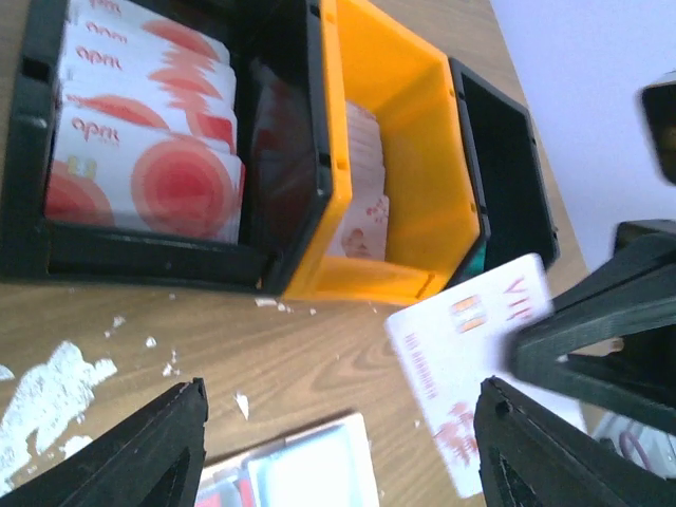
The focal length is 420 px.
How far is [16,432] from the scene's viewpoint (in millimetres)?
161

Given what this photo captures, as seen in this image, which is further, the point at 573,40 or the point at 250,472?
the point at 573,40

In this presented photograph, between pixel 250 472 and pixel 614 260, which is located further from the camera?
pixel 250 472

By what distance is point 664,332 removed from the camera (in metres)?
0.154

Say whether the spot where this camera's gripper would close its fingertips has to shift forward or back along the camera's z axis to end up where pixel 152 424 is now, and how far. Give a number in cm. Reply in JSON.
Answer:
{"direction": "back", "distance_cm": 2.2}

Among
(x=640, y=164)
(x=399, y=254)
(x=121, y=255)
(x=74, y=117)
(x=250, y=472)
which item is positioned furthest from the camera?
(x=640, y=164)

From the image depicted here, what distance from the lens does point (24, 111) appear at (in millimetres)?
137

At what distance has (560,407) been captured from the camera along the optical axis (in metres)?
0.150

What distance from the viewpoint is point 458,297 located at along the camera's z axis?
0.443 feet

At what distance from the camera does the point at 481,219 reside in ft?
0.874

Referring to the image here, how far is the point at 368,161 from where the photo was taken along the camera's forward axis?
31.5 centimetres

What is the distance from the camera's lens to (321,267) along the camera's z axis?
8.58 inches

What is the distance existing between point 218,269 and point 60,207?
0.237 ft

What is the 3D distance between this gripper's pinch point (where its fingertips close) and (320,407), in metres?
0.167

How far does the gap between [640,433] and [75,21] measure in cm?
73.1

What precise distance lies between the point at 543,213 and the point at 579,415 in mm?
241

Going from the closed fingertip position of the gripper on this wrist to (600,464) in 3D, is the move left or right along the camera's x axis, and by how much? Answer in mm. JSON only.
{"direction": "right", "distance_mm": 36}

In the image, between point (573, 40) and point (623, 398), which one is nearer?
point (623, 398)

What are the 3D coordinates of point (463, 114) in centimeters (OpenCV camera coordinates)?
(8.9, -10.1, 29.2)

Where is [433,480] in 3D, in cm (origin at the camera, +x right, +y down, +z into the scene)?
(7.0, 16.0, 29.6)

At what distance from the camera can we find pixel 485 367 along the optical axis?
0.466ft

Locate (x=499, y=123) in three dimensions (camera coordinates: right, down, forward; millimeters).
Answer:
(149, -124, 377)

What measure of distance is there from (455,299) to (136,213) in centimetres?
15.4

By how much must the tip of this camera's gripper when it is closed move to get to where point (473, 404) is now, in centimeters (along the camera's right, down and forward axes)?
(4.8, 1.8, 5.1)

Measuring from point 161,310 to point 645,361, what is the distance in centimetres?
21.3

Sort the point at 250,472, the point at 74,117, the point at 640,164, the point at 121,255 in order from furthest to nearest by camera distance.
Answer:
1. the point at 640,164
2. the point at 250,472
3. the point at 74,117
4. the point at 121,255

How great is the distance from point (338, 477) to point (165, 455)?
7.45 inches
